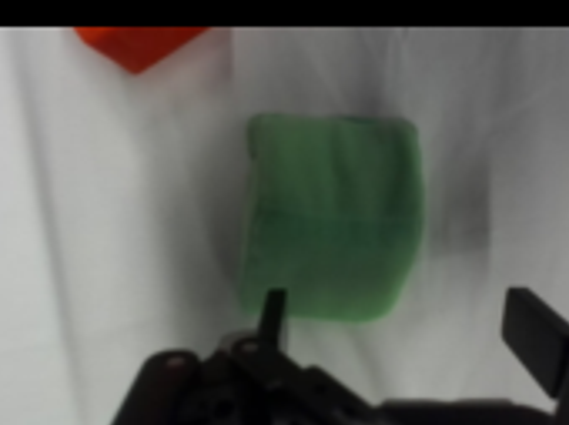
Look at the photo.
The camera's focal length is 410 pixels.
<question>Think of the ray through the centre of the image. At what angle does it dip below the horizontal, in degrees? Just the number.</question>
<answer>86</answer>
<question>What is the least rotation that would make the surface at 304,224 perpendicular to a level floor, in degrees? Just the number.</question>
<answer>86</answer>
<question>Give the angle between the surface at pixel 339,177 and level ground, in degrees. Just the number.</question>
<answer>28</answer>
